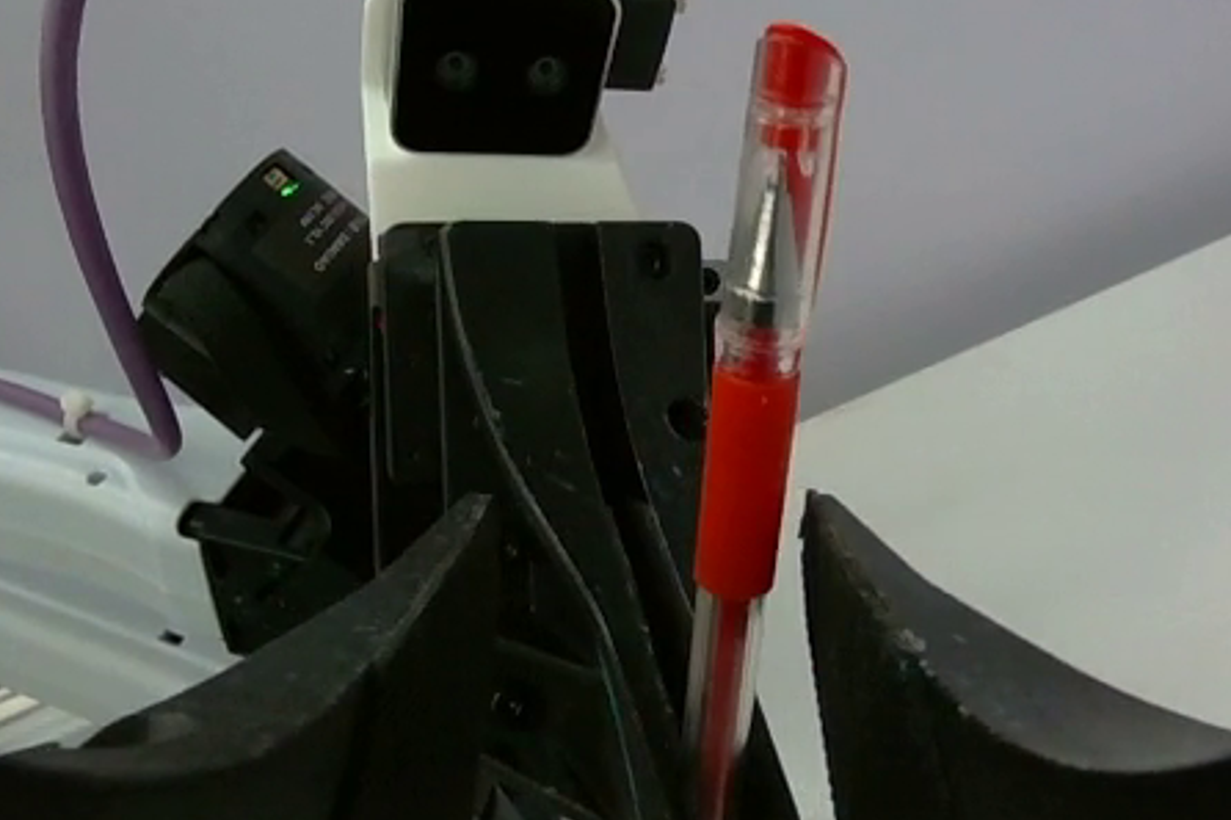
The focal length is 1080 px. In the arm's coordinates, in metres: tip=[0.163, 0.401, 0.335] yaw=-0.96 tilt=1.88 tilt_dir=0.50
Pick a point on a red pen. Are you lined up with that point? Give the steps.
Red pen: pixel (774, 236)
Where the gripper would land, going straight down: (701, 641)
Error right in the image ≈ 0.029 m
Error up in the image ≈ -0.019 m, ignoring height (the point only appears above the landing spot because of the viewpoint)
Image right, in the arm's axes = (cos(yaw), sin(yaw)) = (cos(-0.96), sin(-0.96)) = (0.574, -0.819)
Image up, in the arm's axes = (-sin(yaw), cos(yaw)) = (0.819, 0.574)
Move = error right · image right + error up · image up = 0.029 · (0.574, -0.819) + (-0.019) · (0.819, 0.574) = (0.001, -0.035) m
New position = tip + move = (0.163, 0.401) + (0.001, -0.035) = (0.164, 0.366) m
Distance to move = √(0.001² + (-0.035)²) = 0.035 m
Lined up (within 0.02 m)? 0.035 ≥ 0.02, so no
